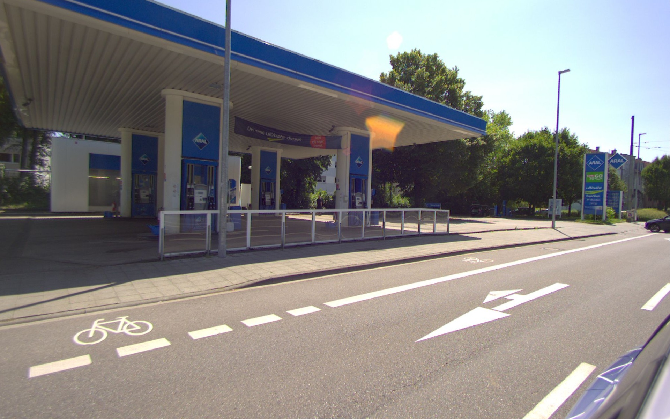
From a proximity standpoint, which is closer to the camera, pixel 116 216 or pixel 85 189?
pixel 116 216

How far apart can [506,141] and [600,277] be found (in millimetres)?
50923

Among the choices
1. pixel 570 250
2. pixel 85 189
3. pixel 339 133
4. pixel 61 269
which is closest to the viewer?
pixel 61 269

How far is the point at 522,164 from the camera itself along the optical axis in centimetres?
4178

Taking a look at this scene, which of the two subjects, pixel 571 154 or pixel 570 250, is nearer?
pixel 570 250

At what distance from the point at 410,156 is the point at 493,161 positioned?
27.8 m

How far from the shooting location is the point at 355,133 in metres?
16.7

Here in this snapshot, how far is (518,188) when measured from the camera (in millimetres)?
43352

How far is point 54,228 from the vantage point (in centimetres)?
1401

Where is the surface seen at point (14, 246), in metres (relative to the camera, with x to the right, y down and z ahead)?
(-8.32, 1.04, 9.13)

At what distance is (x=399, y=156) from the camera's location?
35.5 metres

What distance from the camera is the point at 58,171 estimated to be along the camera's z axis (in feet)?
67.9

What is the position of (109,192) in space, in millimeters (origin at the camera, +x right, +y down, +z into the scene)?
(-14435, -791, 22654)

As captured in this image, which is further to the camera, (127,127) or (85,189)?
(85,189)

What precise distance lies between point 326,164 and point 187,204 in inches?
1119

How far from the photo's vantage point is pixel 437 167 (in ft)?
103

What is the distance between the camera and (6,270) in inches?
255

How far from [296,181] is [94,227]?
25.6m

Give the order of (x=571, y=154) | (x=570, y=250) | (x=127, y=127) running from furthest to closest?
(x=571, y=154), (x=127, y=127), (x=570, y=250)

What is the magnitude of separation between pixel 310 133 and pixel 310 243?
9.34 metres

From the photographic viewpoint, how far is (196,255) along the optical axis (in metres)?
8.28

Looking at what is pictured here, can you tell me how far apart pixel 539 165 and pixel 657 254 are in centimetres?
3291

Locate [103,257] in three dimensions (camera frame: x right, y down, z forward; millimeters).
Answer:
(-5230, 1154, 7996)
